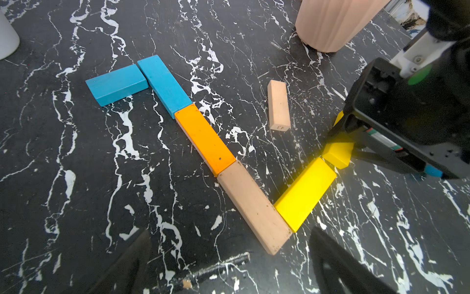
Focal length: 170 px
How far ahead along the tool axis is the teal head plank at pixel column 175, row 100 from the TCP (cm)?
Roughly 14.2 centimetres.
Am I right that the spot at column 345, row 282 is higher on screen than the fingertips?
Nope.
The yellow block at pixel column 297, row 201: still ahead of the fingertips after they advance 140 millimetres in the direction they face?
nope
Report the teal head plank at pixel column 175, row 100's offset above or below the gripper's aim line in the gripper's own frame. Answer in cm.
The gripper's vertical error to the teal head plank at pixel column 175, row 100, expressed in its own frame, is 3.9 centimetres up.
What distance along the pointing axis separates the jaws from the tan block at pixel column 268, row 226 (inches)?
1.9 inches ahead.
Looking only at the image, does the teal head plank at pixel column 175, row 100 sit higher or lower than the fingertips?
The teal head plank at pixel column 175, row 100 is higher in the image.
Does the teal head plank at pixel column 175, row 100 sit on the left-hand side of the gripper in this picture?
yep
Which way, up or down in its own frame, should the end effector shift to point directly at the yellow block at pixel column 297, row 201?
For pointing at the yellow block at pixel column 297, row 201, the required vertical shift in the end effector's frame is down.
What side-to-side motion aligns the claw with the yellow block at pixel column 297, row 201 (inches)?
Roughly 2.9 inches right for the yellow block at pixel column 297, row 201.
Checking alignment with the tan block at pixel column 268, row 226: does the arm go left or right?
Right, no doubt.
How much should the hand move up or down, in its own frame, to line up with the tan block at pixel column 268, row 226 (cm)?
The TCP, moving up or down in the gripper frame to center on the tan block at pixel column 268, row 226, needs to go 5.5 centimetres down.
